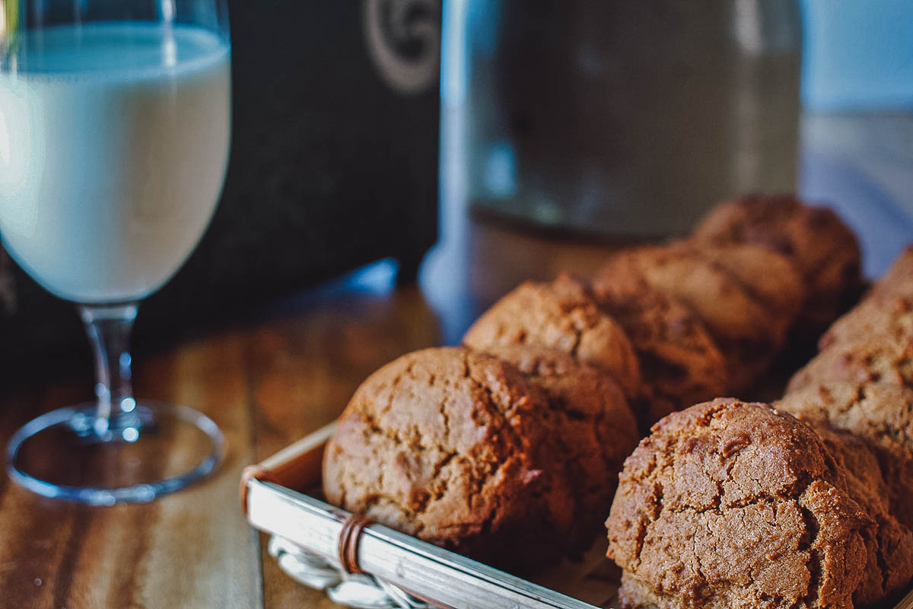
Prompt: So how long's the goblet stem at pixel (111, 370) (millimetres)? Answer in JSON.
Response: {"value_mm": 42}

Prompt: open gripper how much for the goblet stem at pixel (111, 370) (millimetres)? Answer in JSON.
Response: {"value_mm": 11}

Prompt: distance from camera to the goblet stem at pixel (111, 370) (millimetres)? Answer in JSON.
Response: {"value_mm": 513}

